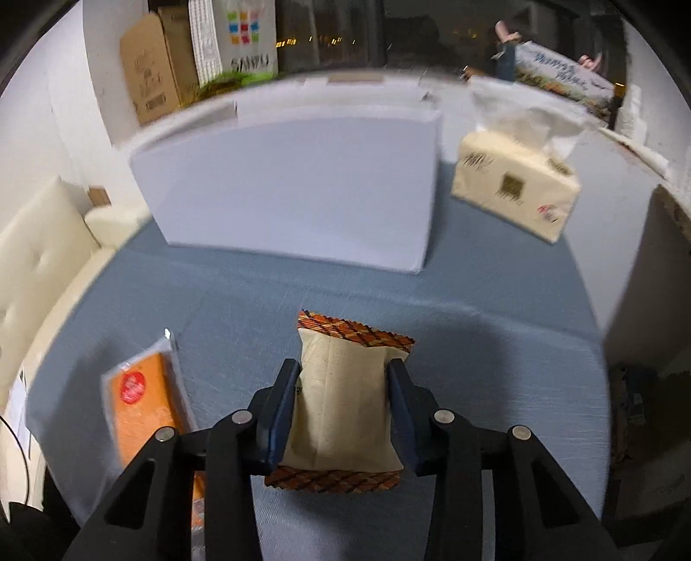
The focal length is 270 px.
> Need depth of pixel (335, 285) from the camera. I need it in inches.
7.7 in
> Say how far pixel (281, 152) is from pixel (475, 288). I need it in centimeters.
16.7 cm
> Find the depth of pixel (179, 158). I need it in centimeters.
16.3 cm
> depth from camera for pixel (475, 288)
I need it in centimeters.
18.4 cm
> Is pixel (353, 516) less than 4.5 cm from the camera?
No
